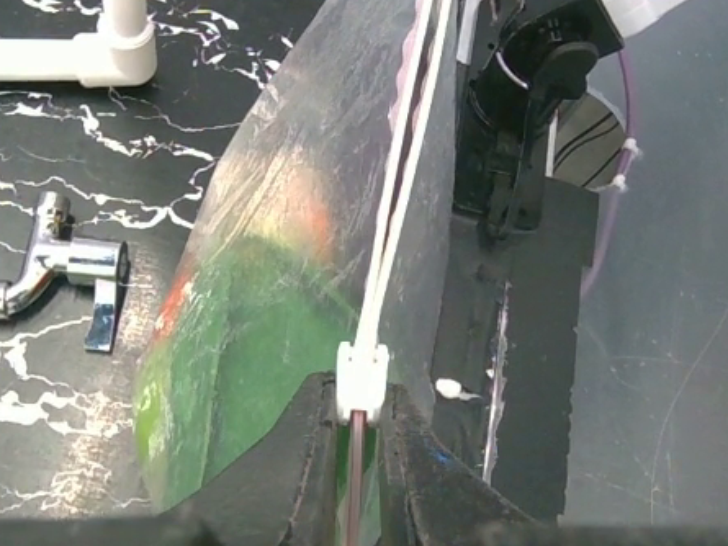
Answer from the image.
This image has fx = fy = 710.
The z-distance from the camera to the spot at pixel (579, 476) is 451mm.
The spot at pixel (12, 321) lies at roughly 413mm from the camera.
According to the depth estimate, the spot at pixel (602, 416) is 471mm from the camera.
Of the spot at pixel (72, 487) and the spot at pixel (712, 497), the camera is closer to the spot at pixel (72, 487).
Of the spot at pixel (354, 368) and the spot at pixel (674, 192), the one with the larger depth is the spot at pixel (674, 192).
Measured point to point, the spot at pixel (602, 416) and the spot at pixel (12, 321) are 378mm apart.
